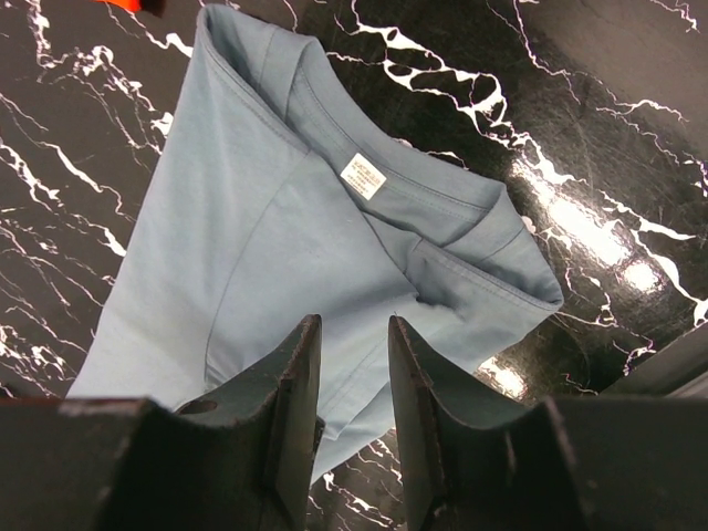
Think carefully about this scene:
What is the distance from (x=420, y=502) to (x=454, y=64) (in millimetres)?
240

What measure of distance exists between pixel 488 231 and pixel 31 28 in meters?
0.364

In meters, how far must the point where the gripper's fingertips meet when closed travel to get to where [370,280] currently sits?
0.162

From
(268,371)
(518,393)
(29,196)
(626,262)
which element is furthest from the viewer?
(29,196)

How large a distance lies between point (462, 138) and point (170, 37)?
209 millimetres

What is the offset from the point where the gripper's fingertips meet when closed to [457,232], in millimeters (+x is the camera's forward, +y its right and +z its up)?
(134, 66, 44)

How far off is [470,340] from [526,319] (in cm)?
4.2

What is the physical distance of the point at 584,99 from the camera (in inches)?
9.38

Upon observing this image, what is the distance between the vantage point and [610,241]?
0.855 ft

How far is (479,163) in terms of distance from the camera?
0.266 meters

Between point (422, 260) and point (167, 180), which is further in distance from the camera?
point (167, 180)

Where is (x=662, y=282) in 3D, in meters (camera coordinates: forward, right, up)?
(0.260, 0.185, -0.008)

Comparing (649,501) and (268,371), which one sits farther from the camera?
(268,371)

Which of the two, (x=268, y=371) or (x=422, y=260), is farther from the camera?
(x=422, y=260)

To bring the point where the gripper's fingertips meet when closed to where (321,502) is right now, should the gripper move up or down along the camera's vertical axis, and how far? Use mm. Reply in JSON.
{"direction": "down", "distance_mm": 205}

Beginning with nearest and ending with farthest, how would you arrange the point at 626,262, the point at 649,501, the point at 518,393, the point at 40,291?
the point at 649,501 < the point at 626,262 < the point at 518,393 < the point at 40,291

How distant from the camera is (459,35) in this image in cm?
24.4

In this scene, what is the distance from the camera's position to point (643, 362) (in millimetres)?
281

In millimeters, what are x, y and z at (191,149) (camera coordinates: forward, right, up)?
(318, -123, 89)

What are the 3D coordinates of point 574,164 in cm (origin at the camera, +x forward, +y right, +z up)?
(25.1, 12.6, 6.2)

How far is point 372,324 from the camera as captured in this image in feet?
0.988

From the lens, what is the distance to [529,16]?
0.761ft

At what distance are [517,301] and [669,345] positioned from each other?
0.341ft

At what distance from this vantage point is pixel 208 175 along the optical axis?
321 millimetres

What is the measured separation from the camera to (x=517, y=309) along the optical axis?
271mm

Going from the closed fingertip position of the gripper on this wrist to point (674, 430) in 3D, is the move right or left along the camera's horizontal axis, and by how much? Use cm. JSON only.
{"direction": "right", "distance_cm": 2.6}

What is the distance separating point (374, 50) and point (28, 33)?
269mm
